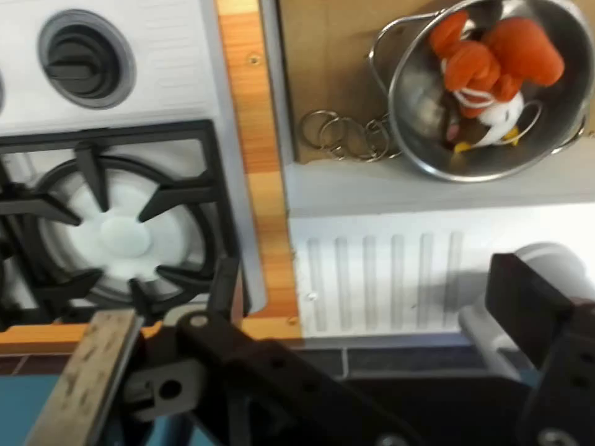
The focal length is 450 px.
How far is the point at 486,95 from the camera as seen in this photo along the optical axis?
0.914ft

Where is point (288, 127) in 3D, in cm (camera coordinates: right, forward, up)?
(-0.7, 33.0, 6.9)

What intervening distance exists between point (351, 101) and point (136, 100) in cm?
16.2

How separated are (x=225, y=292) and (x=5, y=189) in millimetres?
203

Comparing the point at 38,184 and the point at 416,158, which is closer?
the point at 38,184

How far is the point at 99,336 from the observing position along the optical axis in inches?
4.08

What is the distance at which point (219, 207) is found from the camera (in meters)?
0.262

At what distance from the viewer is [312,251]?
0.306 m

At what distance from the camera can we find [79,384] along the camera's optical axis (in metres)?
0.089

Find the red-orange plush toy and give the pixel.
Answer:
(488, 67)

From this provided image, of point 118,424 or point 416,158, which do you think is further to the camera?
point 416,158

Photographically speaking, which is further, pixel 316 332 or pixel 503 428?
pixel 316 332

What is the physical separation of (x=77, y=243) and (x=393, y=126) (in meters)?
0.210

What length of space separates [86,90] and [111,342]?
0.173m

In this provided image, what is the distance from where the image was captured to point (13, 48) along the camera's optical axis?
8.93 inches

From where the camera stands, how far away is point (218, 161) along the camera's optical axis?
0.250 metres

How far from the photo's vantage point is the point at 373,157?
0.357 meters

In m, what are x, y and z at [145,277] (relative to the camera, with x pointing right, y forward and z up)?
(-0.097, 0.288, -0.035)
